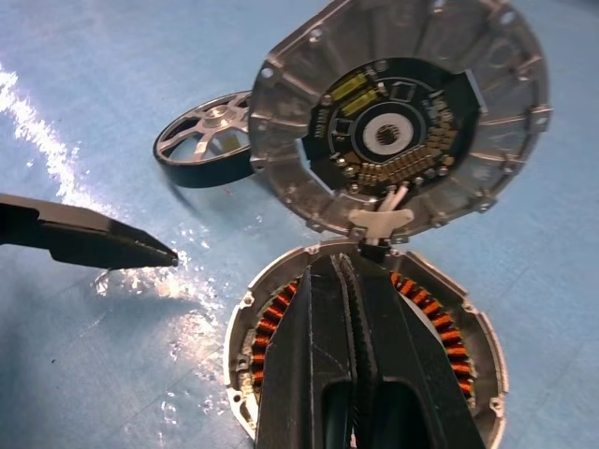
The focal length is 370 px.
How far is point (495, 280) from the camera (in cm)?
18.9
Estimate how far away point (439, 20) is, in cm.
9.6
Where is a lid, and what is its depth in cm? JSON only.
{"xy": [402, 116], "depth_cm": 12.2}
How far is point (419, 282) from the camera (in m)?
0.16
